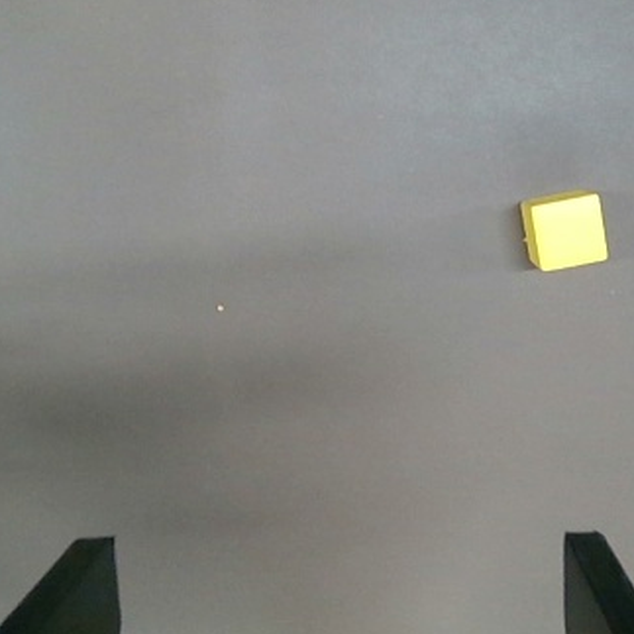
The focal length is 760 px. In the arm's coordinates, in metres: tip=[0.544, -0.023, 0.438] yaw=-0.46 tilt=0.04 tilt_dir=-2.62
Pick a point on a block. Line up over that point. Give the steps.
Block: pixel (564, 224)
Where the gripper would land: (385, 265)
Error right in the picture ~ 0.128 m
Error up in the picture ~ 0.034 m
Picture right, in the arm's axes = (cos(yaw), sin(yaw)) = (cos(-0.46), sin(-0.46)) = (0.896, -0.444)
Picture up, in the arm's axes = (-sin(yaw), cos(yaw)) = (0.444, 0.896)
Move = error right * picture right + error up * picture up = 0.128 * (0.896, -0.444) + 0.034 * (0.444, 0.896) = (0.130, -0.026) m
New position = tip + move = (0.544, -0.023) + (0.130, -0.026) = (0.674, -0.049) m
Length of the move = sqrt(0.130**2 + (-0.026)**2) = 0.133 m
Lined up already (within 0.02 m)? 0.133 >= 0.02, so no
